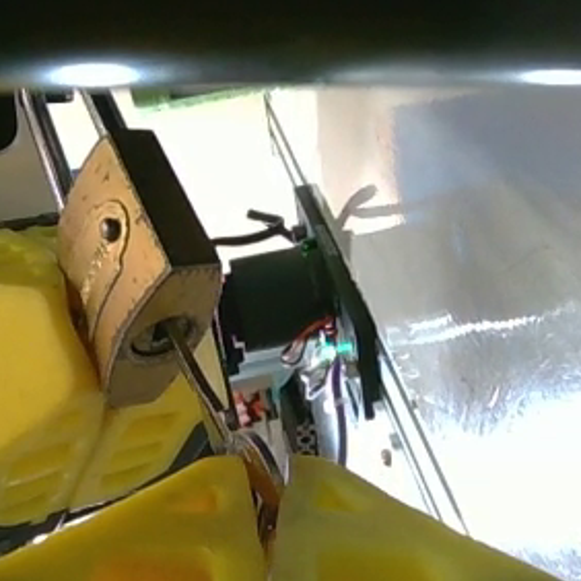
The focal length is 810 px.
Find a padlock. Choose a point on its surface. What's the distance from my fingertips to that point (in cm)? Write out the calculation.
Where the fingertips would meet: pixel (266, 500), depth ≈ 9.4 cm
Padlock: pixel (137, 268), depth ≈ 10.4 cm
Forward = object depth − fingertip depth = 10.4 − 9.4 = 1.0 cm
Right of the fingertips ≈ -1.7 cm
Down from the fingertips ≈ -2.6 cm
Distance = √(forward² + right² + down²) = √(1.0² + (-1.7)² + (-2.6)²) = 3.3 cm
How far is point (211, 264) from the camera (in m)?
0.102
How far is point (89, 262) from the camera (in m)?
0.113
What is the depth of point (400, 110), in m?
0.273
